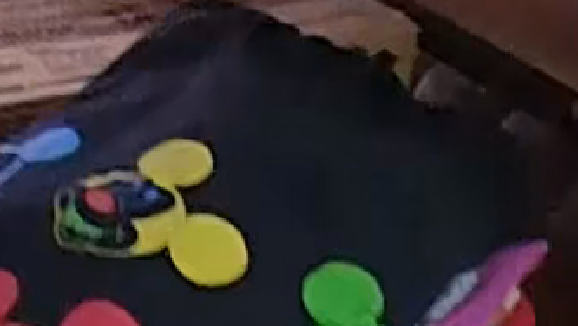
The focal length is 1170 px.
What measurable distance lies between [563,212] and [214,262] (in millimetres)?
677

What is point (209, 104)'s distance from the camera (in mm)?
643

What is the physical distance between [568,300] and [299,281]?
670mm

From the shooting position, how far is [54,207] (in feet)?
1.80

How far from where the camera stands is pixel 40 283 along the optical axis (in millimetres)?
514

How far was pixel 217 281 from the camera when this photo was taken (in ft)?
1.78

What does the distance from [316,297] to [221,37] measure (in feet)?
0.71

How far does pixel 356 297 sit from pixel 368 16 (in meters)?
0.45

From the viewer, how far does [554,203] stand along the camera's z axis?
1154 millimetres

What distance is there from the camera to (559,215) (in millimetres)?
1154

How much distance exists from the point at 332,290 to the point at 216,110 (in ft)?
0.46

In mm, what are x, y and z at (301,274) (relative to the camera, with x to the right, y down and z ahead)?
(6, 53, 554)

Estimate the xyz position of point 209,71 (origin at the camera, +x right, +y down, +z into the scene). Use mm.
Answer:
(-46, -52, 673)

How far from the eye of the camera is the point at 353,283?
0.56 metres

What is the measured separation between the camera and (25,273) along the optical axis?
1.699ft

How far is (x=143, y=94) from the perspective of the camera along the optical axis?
0.66m

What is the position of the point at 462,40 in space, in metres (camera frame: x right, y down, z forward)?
(0.140, -0.098, 0.957)
